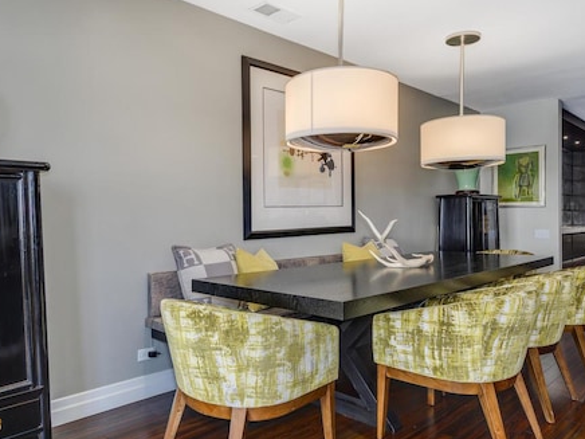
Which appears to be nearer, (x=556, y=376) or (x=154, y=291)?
(x=154, y=291)

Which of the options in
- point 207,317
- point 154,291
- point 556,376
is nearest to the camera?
point 207,317

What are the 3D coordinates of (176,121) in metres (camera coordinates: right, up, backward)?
(-0.77, 0.65, -3.06)

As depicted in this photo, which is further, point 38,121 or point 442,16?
point 442,16

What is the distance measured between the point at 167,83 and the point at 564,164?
772cm

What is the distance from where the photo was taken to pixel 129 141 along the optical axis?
9.17ft

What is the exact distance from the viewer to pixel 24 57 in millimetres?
2359

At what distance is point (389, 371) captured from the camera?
237 centimetres

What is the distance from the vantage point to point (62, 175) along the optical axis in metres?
2.50

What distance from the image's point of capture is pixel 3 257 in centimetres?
185

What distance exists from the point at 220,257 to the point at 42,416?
4.35 ft

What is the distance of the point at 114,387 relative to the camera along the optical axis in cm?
273

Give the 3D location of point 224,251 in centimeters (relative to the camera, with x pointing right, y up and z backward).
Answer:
(-45, -21, -304)

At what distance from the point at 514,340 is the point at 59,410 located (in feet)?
7.54

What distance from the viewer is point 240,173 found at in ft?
11.4

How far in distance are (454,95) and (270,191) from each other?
3.15 m

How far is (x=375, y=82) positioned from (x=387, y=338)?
1.27 meters

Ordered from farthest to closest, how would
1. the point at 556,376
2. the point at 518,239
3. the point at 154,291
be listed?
the point at 518,239 > the point at 556,376 > the point at 154,291

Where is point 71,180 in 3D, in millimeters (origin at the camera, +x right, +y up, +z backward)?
(-1231, 217, -2529)

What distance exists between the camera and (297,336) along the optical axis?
1918mm

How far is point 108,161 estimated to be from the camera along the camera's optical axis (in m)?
2.69

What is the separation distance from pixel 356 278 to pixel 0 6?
2328mm

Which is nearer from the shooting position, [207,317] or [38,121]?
[207,317]
